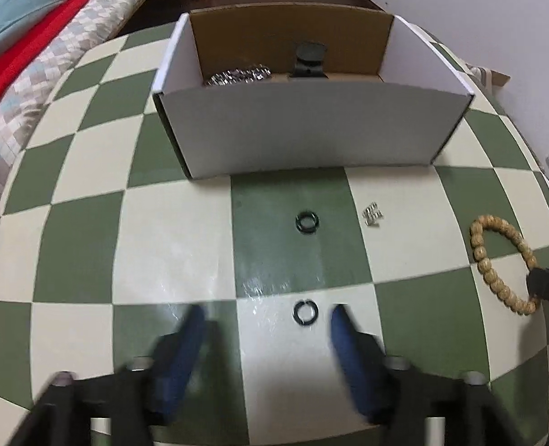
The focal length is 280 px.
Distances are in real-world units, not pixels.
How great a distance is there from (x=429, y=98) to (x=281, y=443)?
0.648ft

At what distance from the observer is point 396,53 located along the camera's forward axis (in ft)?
0.628

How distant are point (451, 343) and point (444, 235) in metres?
0.069

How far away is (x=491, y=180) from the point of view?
181mm

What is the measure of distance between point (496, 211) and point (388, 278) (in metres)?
0.121

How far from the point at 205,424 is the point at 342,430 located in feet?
0.229

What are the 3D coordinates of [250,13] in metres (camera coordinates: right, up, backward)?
(-0.017, 0.165, -0.171)

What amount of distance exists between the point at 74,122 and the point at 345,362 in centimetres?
29.7

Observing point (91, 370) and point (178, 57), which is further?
point (178, 57)

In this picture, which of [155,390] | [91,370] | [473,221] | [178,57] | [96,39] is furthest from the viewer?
[96,39]

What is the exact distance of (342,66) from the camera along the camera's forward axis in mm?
223

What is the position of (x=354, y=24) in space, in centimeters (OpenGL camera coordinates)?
(6.9, 16.9, -18.4)

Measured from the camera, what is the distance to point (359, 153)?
0.547ft

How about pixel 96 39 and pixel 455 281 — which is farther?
pixel 96 39

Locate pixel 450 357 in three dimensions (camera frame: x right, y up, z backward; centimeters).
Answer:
(10.4, -7.6, -12.3)

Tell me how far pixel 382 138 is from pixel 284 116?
6.4 centimetres

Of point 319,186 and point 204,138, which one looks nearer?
point 204,138

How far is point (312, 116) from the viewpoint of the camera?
0.136 meters

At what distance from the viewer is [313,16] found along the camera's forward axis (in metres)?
0.177

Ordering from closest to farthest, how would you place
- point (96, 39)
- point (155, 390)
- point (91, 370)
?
1. point (155, 390)
2. point (91, 370)
3. point (96, 39)

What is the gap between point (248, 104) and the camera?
0.125 meters

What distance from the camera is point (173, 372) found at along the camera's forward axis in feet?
0.227

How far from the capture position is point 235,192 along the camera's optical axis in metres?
0.169
